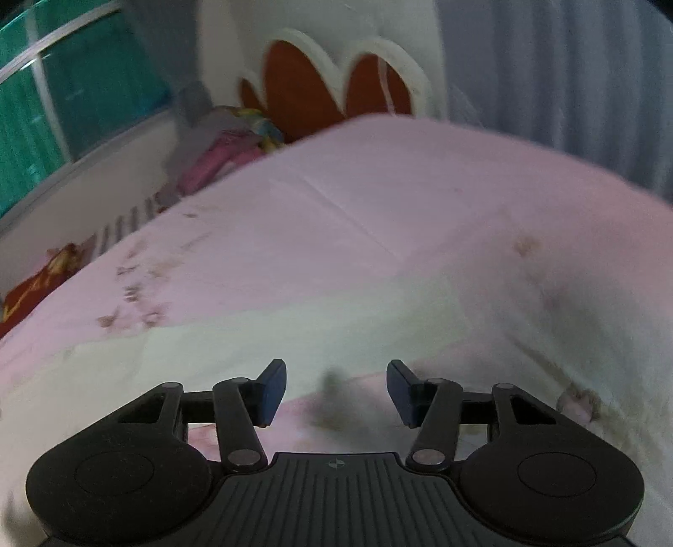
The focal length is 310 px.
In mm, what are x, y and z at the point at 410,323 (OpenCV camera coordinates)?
(54, 23, 229)

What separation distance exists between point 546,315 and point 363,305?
0.15 metres

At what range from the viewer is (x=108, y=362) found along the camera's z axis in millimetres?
265

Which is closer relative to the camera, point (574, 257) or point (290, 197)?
point (574, 257)

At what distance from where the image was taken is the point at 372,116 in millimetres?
648

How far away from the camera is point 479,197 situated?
32.9 cm

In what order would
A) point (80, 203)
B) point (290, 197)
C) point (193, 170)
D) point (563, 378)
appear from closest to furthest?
point (563, 378)
point (290, 197)
point (193, 170)
point (80, 203)

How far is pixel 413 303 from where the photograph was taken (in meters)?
0.24

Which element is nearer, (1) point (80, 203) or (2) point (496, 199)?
(2) point (496, 199)

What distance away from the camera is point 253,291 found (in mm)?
294

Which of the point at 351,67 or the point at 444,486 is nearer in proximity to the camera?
the point at 444,486

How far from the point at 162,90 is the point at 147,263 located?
171.3cm

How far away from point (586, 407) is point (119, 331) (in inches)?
17.46

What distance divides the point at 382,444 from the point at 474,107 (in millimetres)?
657

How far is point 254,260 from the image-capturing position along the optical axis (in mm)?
330

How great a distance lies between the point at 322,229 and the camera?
0.35 metres

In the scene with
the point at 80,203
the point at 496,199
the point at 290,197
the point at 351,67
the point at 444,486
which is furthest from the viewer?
the point at 80,203

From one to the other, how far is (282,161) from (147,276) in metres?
0.32

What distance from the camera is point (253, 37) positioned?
121.0 cm

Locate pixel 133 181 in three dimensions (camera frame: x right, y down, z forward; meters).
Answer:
(-1.212, -0.660, 1.483)

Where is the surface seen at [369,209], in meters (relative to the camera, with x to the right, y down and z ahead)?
(0.036, -0.096, 0.354)

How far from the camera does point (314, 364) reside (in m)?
0.22

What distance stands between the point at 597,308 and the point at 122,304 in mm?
511
